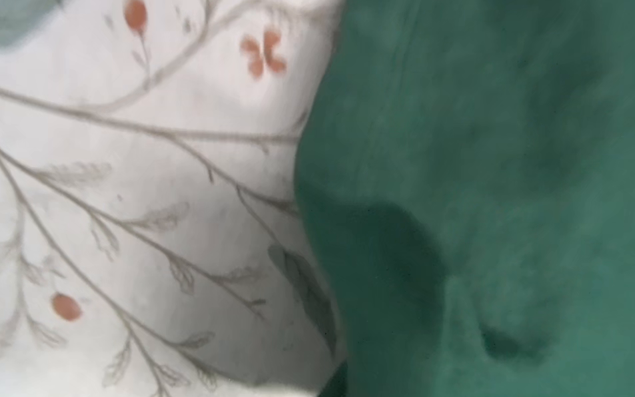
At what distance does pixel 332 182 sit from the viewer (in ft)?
0.40

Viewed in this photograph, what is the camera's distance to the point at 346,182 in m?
0.12

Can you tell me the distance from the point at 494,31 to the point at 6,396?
0.504 ft

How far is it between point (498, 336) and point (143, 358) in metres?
0.10

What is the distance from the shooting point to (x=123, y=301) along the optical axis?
0.365 feet

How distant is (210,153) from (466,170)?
67 millimetres

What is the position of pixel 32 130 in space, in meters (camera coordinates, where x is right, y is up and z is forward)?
(-0.070, 0.016, 0.103)

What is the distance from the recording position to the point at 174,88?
11.1 centimetres

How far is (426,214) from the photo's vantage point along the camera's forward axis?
12.6 cm

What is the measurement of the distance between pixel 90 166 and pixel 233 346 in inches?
2.28

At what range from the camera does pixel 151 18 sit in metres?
0.11

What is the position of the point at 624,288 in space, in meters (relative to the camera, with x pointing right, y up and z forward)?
(0.079, -0.022, 0.128)

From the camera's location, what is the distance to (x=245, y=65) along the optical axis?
0.12 m

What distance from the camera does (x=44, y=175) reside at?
0.10 m

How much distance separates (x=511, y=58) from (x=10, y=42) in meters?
0.12

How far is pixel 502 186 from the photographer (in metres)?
0.12

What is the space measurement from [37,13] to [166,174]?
0.05 metres

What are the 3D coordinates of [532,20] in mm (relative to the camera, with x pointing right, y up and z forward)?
(53, 41, 122)
